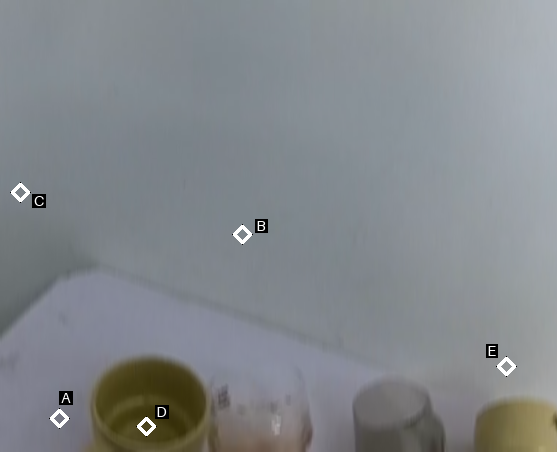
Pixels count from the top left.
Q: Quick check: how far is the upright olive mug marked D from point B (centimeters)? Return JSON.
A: {"answer_cm": 20.5}
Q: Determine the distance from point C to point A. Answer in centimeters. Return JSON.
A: {"answer_cm": 28.4}
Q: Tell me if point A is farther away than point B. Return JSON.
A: {"answer": false}
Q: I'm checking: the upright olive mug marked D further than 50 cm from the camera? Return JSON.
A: {"answer": false}
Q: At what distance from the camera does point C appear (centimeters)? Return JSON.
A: {"answer_cm": 58.7}
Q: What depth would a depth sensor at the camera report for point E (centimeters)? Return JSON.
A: {"answer_cm": 50.3}
